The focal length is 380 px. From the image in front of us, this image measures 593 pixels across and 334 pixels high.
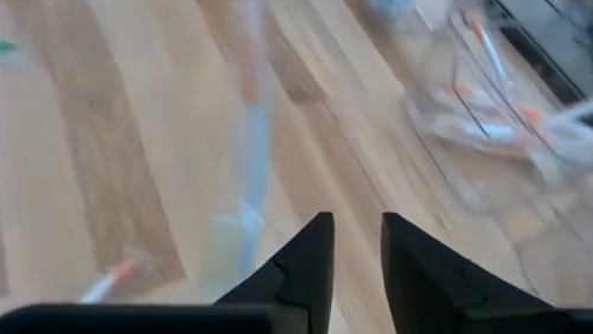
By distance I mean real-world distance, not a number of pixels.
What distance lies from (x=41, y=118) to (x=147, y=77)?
0.082m

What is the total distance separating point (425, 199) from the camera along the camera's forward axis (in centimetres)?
33.1

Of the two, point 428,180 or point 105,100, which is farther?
point 428,180

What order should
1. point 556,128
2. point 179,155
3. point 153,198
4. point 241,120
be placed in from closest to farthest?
point 153,198
point 179,155
point 241,120
point 556,128

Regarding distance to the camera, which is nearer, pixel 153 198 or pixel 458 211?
pixel 153 198

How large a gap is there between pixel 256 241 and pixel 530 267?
0.239 m

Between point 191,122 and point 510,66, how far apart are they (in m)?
0.411

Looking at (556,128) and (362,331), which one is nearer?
(362,331)

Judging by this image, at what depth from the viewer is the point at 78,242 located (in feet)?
0.808

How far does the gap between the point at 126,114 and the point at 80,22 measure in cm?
10.8

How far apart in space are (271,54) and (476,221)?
0.817ft

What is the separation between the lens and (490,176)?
36.3cm

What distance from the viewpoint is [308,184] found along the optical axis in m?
0.309

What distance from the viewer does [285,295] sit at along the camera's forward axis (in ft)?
0.201

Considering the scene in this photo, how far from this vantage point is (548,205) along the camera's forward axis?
1.192 feet

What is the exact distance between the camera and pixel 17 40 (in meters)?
0.315

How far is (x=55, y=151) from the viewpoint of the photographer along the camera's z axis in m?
0.274

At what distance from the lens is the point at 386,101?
1.255 feet

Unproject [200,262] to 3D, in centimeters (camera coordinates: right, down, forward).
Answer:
(-6.3, 6.3, 25.7)

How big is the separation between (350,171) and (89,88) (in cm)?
21.9

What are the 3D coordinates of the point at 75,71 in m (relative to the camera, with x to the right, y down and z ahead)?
(-0.175, -0.076, 0.313)

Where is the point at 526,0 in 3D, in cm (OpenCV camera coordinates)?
(34.6, -25.0, 54.3)

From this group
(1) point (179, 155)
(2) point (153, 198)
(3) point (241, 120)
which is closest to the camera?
(2) point (153, 198)
